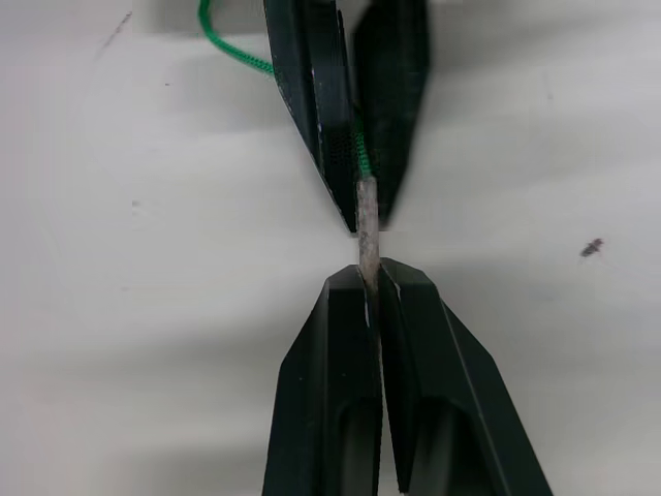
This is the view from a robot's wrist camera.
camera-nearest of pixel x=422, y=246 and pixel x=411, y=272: pixel x=411, y=272
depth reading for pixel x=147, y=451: 10 cm
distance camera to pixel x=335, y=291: 8 cm
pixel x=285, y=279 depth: 11 cm
